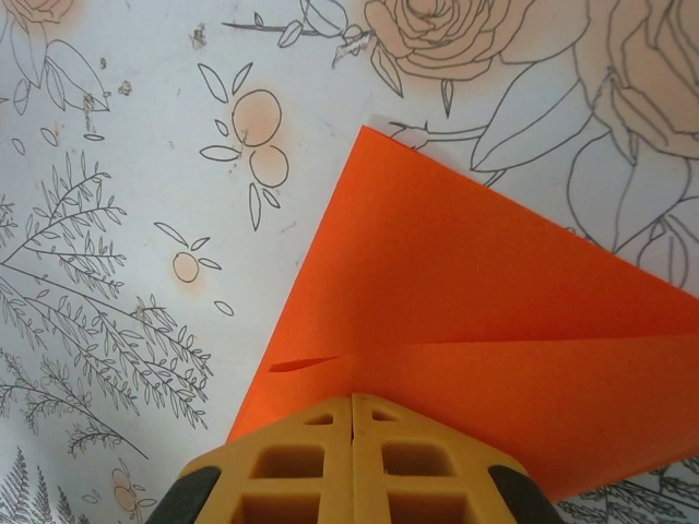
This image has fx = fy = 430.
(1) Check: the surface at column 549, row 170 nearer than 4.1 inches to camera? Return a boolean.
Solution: true
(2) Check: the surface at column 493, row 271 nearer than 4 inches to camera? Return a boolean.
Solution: true
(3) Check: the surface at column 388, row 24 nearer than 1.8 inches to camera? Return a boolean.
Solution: false
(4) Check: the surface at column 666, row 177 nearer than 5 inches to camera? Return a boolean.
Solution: true
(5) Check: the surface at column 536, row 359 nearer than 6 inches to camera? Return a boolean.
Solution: true
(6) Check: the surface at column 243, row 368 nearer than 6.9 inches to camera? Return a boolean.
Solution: true
